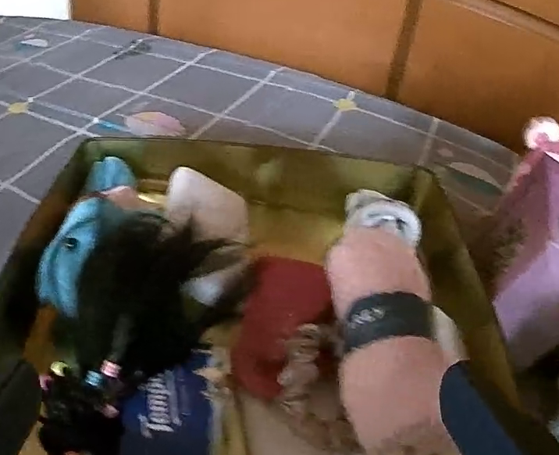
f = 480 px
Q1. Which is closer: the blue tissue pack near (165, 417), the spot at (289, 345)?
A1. the blue tissue pack near (165, 417)

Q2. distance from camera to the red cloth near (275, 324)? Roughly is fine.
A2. 0.26 m

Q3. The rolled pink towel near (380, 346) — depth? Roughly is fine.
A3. 0.22 m

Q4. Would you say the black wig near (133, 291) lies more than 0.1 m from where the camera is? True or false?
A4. true

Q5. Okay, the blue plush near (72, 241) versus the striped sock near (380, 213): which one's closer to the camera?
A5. the blue plush

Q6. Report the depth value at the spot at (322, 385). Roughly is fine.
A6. 0.23 m

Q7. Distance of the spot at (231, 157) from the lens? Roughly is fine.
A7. 0.37 m

